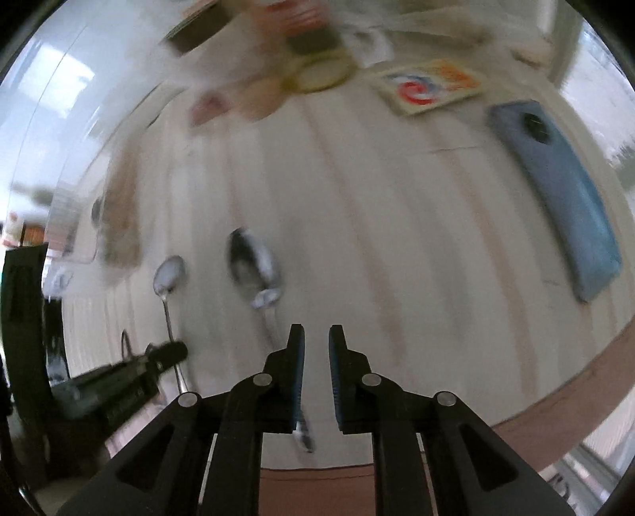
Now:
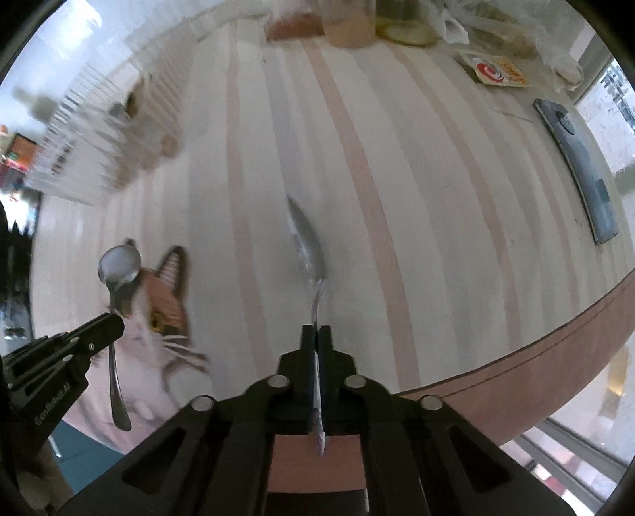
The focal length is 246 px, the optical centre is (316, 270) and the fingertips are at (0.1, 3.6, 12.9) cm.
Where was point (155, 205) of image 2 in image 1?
[135, 304]
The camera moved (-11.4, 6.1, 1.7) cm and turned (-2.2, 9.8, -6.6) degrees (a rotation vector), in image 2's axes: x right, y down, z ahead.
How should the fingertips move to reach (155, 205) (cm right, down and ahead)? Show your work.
In image 1: (135, 304)
Lens distortion: too large to triangulate
Depth by eye ≈ 16.8 cm
Right of the camera ≈ -13.4 cm
Down from the camera ≈ -5.4 cm
Offset = (right, down, depth) − fingertips = (-13.4, -5.4, 16.8) − (0.1, 3.6, 12.9) = (-13.5, -9.0, 3.9) cm
Would the fingertips close on that exact spot? no
